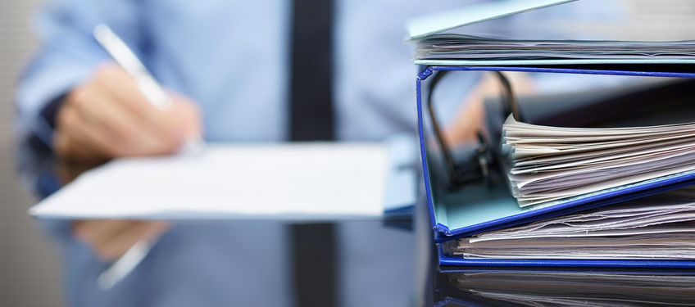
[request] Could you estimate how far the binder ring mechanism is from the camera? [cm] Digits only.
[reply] 47
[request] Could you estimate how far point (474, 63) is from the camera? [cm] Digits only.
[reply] 40
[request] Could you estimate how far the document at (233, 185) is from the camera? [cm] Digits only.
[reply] 56
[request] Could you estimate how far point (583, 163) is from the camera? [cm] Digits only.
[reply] 40
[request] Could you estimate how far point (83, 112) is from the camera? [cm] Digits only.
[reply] 74
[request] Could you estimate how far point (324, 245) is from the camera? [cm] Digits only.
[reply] 46
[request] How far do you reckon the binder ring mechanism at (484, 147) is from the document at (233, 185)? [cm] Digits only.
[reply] 17
